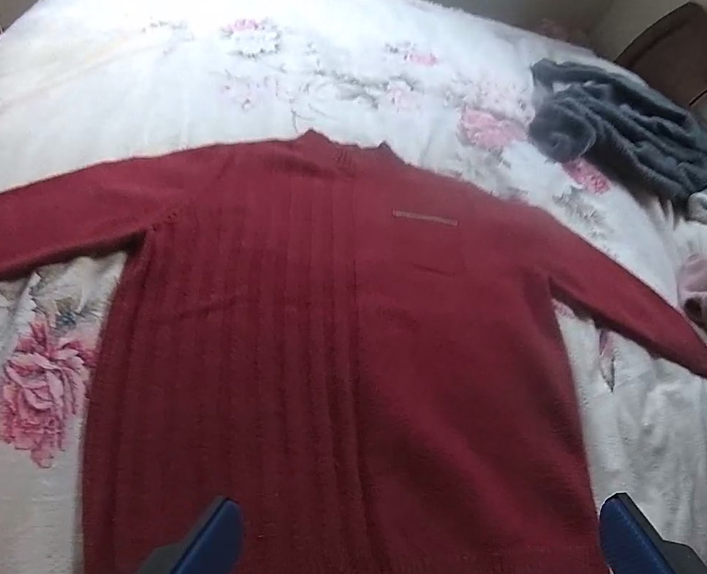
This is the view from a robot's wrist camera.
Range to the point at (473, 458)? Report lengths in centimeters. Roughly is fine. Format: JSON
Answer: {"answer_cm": 36}
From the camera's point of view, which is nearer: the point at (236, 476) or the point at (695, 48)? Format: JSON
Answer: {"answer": "point at (236, 476)"}
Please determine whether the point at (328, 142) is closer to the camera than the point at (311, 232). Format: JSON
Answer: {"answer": false}
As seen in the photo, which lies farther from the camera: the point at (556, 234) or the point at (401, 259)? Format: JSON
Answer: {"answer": "point at (556, 234)"}
